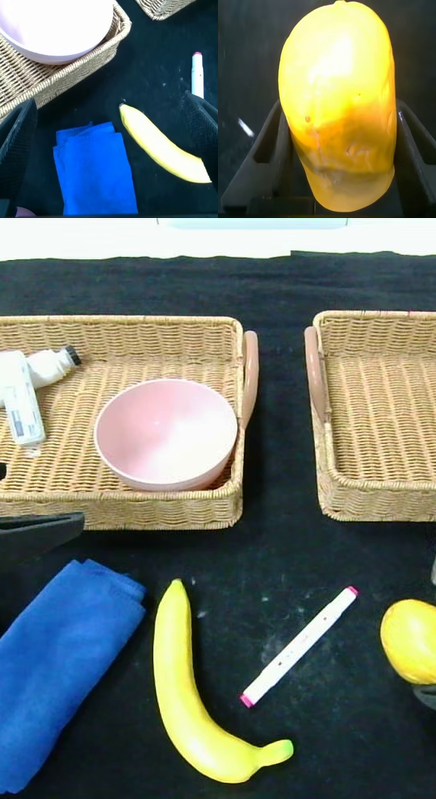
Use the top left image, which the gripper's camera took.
Estimate the camera's range to the blue cloth @ 94,169. Measure in metres. -> 0.233
How far from the camera would you say the banana @ 163,148 is? Measure in metres. -> 0.266
the banana @ 163,148 how wide
Measure in metres. -> 0.036
Before I go further, how long is the banana @ 163,148? Measure in metres. -> 0.151
